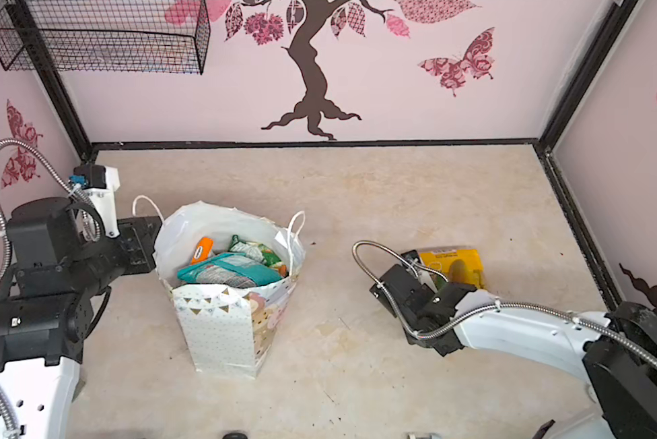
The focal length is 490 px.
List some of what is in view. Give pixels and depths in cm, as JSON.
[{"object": "black wire basket", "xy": [62, 31], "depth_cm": 122.8}]
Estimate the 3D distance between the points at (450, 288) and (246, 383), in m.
0.411
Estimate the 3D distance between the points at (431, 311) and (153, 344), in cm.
53.2
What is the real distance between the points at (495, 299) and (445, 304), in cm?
6.4
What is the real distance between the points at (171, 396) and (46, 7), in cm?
76.8
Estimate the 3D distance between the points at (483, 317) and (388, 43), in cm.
68.0
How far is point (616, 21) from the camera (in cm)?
99.0
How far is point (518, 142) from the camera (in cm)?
125.6
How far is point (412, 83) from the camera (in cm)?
116.4
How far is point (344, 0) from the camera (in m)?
0.998
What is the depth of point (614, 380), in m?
0.442
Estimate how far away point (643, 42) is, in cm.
96.5
